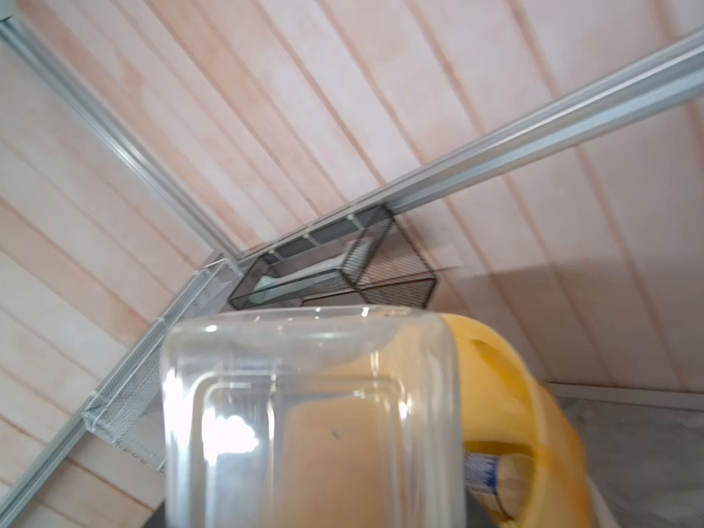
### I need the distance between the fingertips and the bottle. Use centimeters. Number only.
37.1

